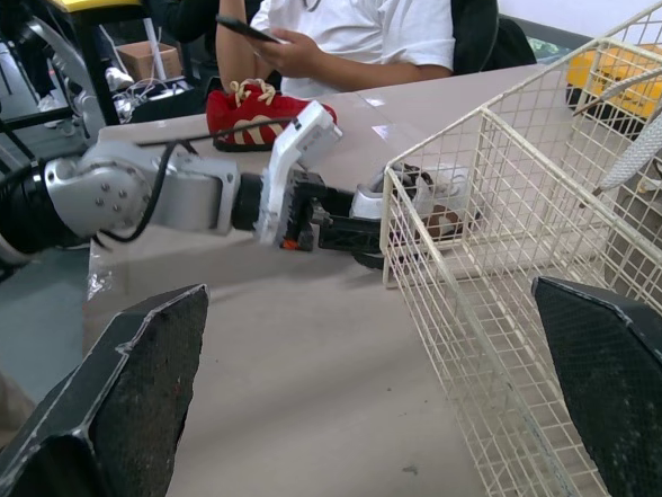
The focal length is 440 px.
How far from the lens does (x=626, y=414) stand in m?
0.070

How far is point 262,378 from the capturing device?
28.7cm

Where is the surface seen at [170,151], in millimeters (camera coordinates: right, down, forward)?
(-115, -69, 317)

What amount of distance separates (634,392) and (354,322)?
259 millimetres

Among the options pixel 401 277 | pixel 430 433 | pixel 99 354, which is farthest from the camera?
pixel 401 277

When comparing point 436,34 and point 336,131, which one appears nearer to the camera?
point 336,131

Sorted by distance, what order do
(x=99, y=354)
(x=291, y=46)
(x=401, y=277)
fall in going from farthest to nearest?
(x=291, y=46), (x=401, y=277), (x=99, y=354)

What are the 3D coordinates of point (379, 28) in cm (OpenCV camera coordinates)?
(9.9, -44.7, 89.4)

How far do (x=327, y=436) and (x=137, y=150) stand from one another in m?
0.240

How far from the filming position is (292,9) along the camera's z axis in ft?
3.011

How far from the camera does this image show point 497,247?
14.95 inches

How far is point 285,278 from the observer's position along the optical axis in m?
0.362

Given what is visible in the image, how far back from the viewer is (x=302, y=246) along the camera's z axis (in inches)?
13.62

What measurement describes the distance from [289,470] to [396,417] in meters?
0.069

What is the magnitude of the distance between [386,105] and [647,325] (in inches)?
25.23

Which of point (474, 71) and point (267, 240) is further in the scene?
point (474, 71)

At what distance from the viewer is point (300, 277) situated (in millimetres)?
363

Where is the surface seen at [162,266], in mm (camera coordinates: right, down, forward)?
(-143, 15, 376)

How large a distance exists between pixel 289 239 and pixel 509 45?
2.420ft

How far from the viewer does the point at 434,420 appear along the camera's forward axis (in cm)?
26.0

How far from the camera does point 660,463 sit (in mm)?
63

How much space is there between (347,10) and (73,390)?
98.0cm

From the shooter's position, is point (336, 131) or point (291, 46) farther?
point (291, 46)
